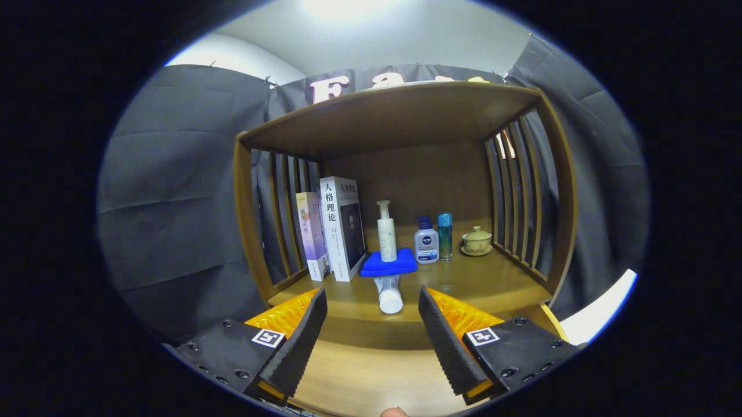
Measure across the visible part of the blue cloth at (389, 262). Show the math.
Real size ≈ 12.6 cm
Opposite edges: (363, 266), (414, 259)
Apparent size = √((414 - 363)² + (266 - 259)²) = 51 px
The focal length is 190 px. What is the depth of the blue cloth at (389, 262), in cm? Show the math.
Depth = focal length · real size / apparent size = 190 · 12.6 / 51 = 46.9 cm
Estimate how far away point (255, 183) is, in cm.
82.8
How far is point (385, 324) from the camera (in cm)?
24.3
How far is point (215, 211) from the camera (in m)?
0.63
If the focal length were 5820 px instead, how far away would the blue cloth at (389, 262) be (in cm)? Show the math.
Depth = focal length · real size / apparent size = 5820 · 12.6 / 51 = 1437.9 cm
